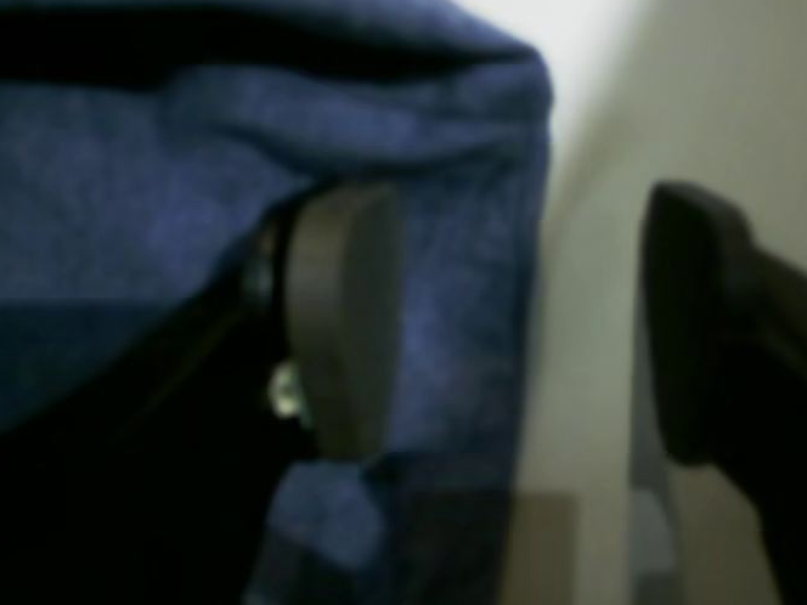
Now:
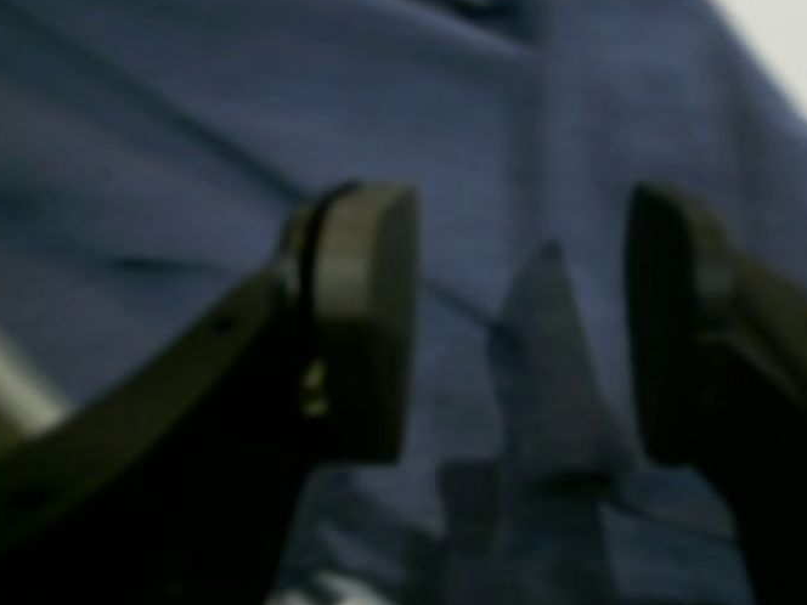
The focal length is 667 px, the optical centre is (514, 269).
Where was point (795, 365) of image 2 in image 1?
on the gripper
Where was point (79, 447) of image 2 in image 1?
on the gripper
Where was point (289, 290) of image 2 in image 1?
on the gripper
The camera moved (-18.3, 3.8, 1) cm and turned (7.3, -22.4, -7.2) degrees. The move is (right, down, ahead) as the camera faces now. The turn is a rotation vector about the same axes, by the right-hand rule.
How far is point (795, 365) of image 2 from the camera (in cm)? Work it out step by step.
In image 1: it moves with the camera, so can't triangulate
Depth by eye ≈ 7.2 cm
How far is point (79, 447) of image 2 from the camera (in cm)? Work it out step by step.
In image 1: it moves with the camera, so can't triangulate
Depth by eye ≈ 6.1 cm
